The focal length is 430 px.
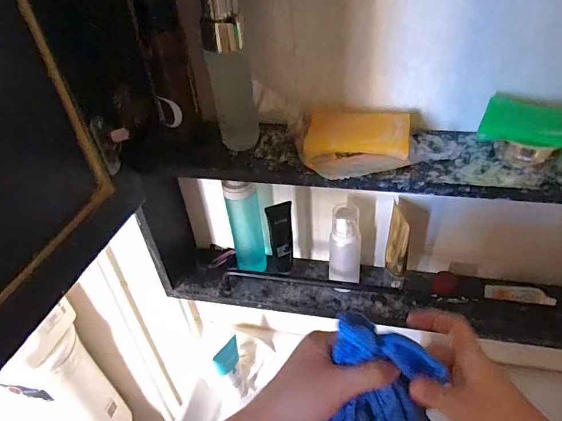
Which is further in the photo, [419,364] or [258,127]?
[258,127]

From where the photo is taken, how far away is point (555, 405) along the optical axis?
27.96 inches

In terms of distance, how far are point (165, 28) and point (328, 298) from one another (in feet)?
1.298

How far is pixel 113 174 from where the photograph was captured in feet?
1.523

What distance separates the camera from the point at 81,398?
1.054 m

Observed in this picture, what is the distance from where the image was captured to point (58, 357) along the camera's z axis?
0.856 meters

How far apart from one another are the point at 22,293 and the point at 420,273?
50.0 cm

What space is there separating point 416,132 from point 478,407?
31.1 centimetres

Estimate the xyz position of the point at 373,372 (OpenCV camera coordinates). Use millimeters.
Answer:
(70, 122, 313)

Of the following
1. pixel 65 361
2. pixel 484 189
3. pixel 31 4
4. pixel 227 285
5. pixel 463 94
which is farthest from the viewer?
pixel 65 361

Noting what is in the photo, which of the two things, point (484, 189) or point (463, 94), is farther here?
point (463, 94)

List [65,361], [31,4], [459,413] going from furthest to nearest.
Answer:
1. [65,361]
2. [31,4]
3. [459,413]

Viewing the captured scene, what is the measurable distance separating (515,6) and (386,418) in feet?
1.304

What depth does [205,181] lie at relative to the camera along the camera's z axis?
0.627 m

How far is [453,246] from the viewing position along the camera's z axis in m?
0.590

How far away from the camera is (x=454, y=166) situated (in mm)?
442

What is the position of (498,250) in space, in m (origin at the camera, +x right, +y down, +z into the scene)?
(0.304, 0.057, 0.585)

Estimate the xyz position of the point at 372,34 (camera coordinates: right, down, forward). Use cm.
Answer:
(9.7, -18.5, 45.8)

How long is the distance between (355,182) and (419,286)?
260 mm

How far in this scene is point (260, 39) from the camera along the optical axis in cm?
48.1

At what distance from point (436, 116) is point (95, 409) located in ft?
3.464

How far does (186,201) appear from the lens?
2.148 ft

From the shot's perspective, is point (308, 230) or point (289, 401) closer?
point (289, 401)
